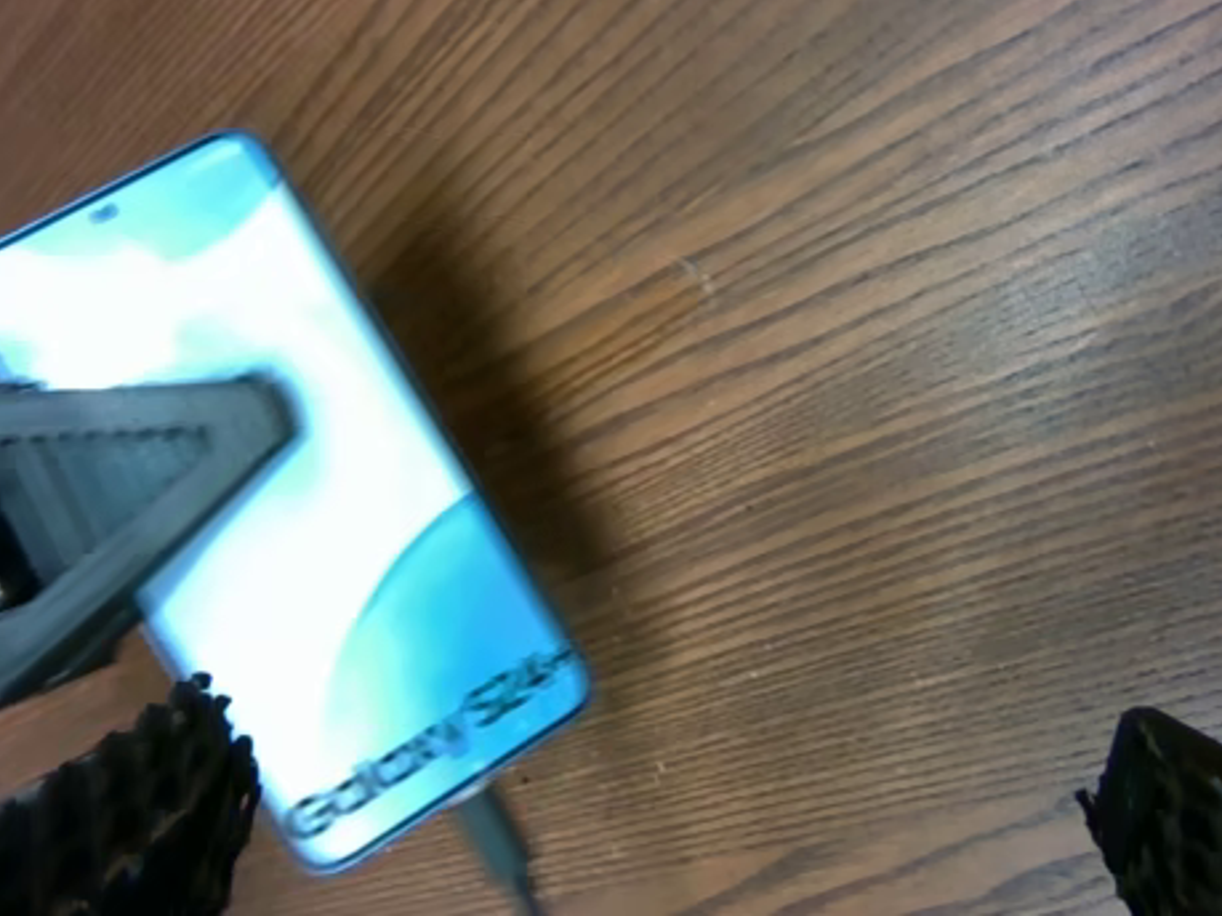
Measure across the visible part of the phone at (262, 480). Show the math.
True size ≈ 15.3 cm
Edge pixels: (84, 197), (460, 794)
Size in the image = √((460 − 84)² + (794 − 197)²) = 706 px
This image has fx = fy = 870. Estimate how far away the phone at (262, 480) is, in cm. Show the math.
Distance from the camera = focal length × true size ÷ size in the image = 870 × 15.3 ÷ 706 = 18.9 cm
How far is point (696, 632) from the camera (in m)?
0.235
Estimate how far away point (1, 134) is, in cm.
36.3
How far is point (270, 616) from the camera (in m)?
0.186
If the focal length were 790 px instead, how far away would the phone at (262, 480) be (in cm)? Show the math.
Distance from the camera = focal length × true size ÷ size in the image = 790 × 15.3 ÷ 706 = 17.1 cm
